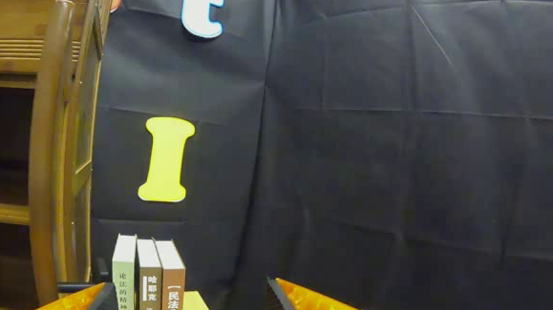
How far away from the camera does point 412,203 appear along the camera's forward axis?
73.9 centimetres

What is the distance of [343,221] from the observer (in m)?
0.879

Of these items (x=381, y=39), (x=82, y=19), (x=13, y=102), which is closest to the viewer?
(x=82, y=19)

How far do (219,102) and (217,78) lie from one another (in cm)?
9.8

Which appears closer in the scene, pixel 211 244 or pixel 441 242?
pixel 441 242

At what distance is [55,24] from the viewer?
4.34 inches

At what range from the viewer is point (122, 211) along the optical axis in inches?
34.37

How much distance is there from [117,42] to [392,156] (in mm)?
913

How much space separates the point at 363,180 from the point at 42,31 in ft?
2.751

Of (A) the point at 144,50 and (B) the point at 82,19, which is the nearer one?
(B) the point at 82,19

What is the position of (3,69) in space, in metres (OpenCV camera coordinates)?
(-0.354, -0.135, 0.269)

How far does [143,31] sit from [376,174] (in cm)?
88.0

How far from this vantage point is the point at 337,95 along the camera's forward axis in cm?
93.7

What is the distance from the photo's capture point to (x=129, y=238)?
59.0 centimetres

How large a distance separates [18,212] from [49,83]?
1.282 ft

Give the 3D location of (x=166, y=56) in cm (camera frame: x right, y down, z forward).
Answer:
(-35.1, -37.7, 91.9)

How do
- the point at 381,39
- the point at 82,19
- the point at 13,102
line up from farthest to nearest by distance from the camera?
the point at 381,39, the point at 13,102, the point at 82,19

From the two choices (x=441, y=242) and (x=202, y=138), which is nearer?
(x=441, y=242)

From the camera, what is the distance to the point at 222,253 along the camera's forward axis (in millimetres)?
1132

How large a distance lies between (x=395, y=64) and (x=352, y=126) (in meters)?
0.244

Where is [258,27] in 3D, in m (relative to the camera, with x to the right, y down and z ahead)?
(-0.046, -0.575, 1.123)

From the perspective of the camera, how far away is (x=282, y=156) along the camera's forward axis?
1.081 metres

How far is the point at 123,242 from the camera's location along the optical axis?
1.841ft
